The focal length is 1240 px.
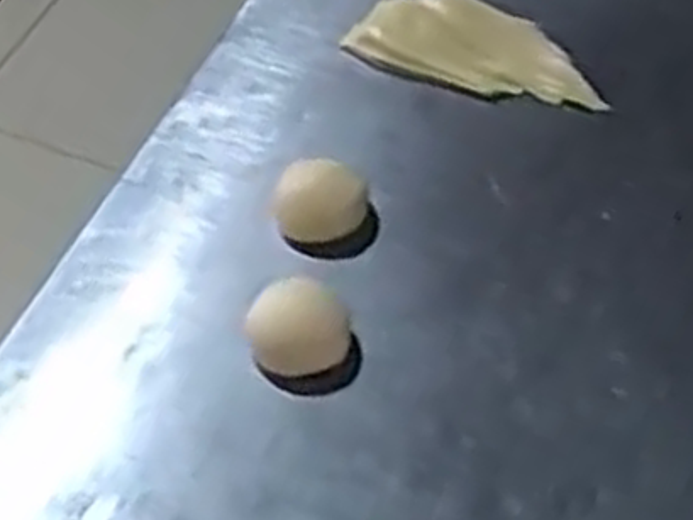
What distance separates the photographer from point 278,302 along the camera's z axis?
616 mm

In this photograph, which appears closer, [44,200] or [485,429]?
[485,429]

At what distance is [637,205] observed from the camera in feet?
2.287

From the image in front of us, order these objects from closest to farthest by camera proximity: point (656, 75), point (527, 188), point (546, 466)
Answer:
point (546, 466)
point (527, 188)
point (656, 75)

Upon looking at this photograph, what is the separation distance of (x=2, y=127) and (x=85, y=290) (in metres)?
1.199

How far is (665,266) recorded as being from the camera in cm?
67.6

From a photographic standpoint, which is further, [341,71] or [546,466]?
[341,71]

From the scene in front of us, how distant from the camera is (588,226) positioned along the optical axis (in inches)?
27.13

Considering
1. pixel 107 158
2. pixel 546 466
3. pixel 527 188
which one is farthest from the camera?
pixel 107 158

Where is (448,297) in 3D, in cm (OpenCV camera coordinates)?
(5.4, 1.9, 65.9)

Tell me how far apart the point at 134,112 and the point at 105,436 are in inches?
48.82

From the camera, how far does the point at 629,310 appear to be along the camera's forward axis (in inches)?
25.99

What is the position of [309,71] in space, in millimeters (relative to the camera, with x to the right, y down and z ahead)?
(-22, -113, 740)

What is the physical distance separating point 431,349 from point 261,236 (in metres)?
0.108

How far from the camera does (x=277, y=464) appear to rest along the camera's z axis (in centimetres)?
58.9

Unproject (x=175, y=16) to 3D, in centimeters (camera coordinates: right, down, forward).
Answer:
(-25.8, -36.9, 185.8)

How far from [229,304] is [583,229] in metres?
0.202

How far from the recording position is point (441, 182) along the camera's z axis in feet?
2.291

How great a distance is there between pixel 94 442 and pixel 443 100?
28.7cm

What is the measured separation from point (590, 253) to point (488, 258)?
0.057 meters

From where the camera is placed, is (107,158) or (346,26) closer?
(346,26)

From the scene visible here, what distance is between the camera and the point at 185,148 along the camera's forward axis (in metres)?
0.705

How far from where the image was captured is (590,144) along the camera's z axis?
723mm
